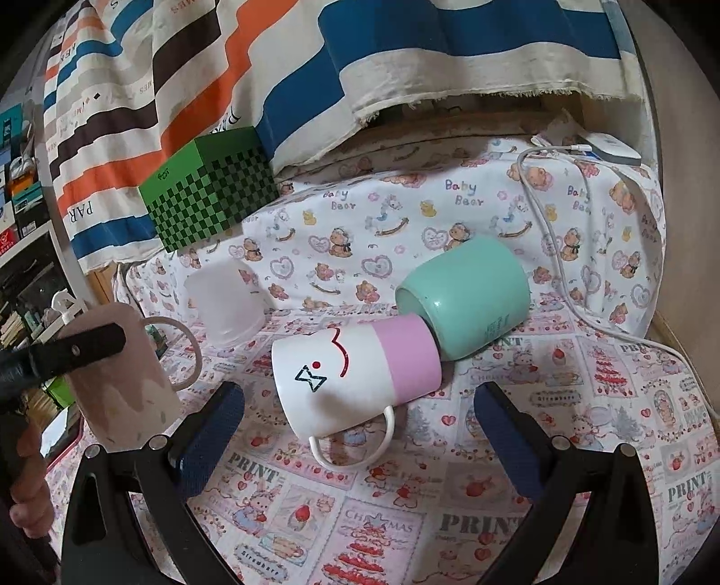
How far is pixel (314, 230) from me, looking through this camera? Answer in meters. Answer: approximately 0.309 metres
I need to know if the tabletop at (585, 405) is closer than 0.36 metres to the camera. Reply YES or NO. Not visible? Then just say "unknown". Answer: YES
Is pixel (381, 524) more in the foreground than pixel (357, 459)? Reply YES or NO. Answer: YES
